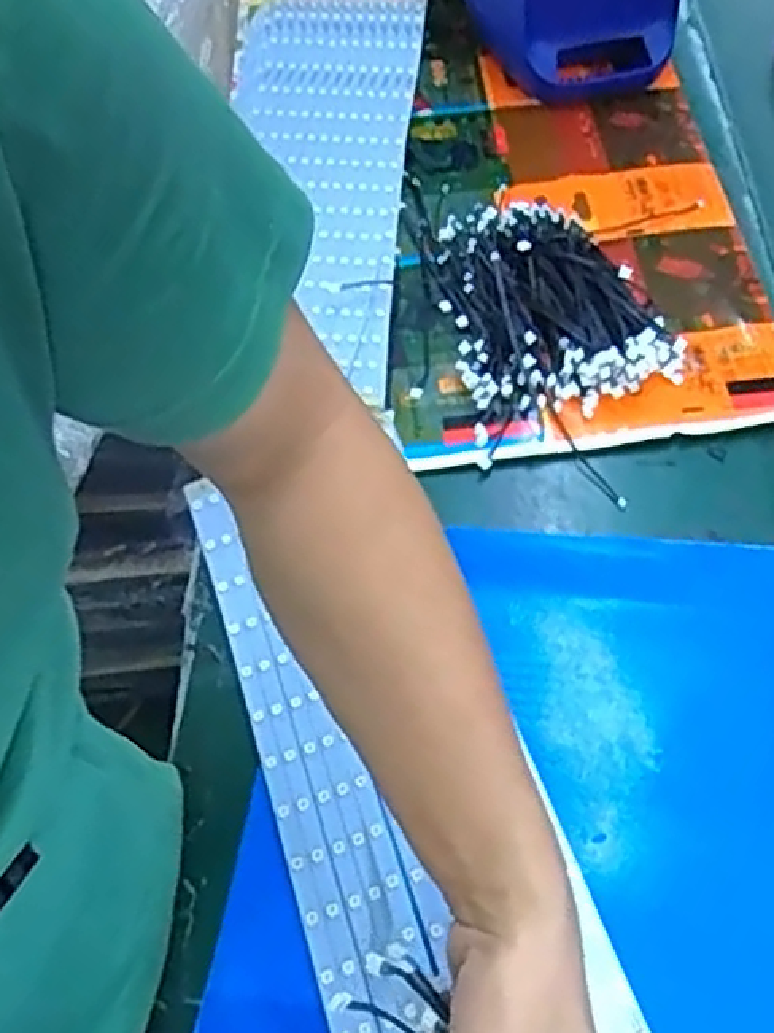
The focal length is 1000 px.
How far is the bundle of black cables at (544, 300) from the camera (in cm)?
68.5
